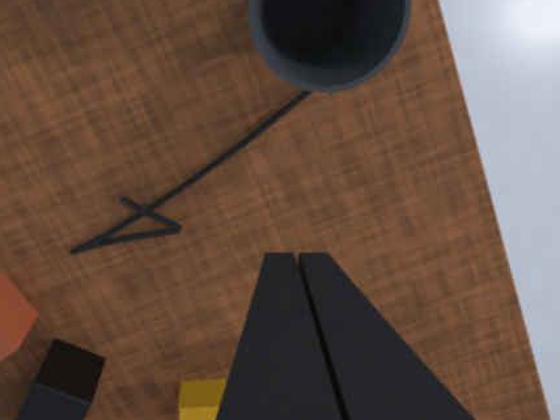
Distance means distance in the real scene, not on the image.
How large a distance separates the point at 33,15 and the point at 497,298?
376 mm

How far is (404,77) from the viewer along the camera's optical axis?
1.136 feet

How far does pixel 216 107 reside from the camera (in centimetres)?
34.0

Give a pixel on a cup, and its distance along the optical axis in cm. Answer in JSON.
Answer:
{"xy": [330, 7], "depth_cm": 32.0}

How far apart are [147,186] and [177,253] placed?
0.053m

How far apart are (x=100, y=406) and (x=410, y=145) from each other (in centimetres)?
30.3

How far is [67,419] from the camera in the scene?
0.357 meters

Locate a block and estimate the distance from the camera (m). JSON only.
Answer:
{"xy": [199, 407], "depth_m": 0.390}

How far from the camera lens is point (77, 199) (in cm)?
35.2

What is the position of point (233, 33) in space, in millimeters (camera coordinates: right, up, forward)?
(-29, 109, 323)

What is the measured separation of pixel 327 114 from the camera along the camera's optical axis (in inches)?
13.76

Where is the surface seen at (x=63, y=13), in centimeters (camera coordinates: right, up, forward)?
(-13.0, 11.8, 30.7)

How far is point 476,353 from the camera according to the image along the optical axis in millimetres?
434

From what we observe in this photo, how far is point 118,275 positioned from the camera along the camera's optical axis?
0.377 metres

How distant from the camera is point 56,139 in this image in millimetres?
335
